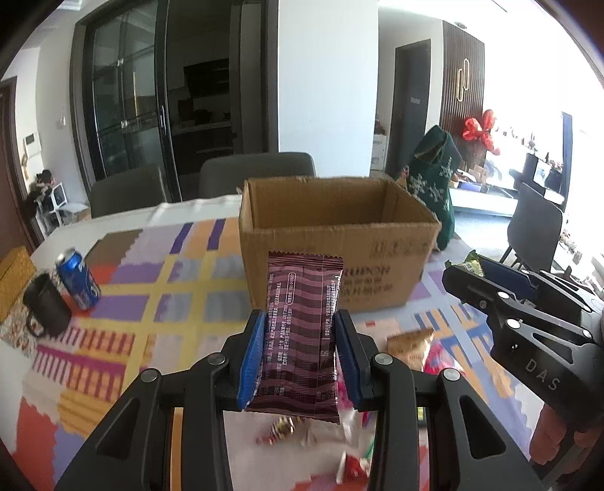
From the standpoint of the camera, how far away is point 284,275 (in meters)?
0.136

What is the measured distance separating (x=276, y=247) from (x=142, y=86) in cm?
182.4

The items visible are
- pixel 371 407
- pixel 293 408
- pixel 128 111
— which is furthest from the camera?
pixel 128 111

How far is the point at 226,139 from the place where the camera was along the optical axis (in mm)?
2883

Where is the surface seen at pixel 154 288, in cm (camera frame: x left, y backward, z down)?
(26.1, -35.8, 5.6)

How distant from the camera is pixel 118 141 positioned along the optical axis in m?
1.163

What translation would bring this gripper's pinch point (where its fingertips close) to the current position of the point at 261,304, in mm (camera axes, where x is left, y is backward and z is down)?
(47, -151, 24)

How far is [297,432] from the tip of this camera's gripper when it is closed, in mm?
162

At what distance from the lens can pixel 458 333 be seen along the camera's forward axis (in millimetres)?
286

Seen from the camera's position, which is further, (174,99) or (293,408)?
(174,99)

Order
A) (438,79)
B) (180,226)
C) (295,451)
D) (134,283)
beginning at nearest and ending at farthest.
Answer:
(295,451) < (134,283) < (180,226) < (438,79)

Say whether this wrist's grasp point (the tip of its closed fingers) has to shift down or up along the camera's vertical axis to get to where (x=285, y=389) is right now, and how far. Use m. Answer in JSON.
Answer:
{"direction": "down", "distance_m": 0.031}

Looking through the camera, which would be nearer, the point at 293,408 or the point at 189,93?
the point at 293,408

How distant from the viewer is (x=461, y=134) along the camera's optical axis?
1.886 metres

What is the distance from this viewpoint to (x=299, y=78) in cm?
104.2

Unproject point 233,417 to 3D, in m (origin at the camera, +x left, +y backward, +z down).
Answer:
(0.072, -0.205, 0.177)

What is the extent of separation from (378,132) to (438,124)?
1.397 metres

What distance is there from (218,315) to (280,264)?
0.227 metres

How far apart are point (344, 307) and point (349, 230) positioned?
0.127 metres

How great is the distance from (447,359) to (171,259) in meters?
0.504

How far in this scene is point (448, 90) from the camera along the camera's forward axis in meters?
1.591

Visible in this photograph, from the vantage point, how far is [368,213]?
38.7 cm

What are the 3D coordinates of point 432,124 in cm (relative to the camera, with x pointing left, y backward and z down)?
(-150.8, -199.0, -149.7)

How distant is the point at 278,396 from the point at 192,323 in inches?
9.98

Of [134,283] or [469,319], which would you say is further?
[134,283]

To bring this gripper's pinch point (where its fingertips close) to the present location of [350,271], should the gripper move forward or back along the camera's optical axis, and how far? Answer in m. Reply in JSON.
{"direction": "forward", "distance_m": 0.134}

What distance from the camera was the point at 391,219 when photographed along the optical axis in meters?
0.363
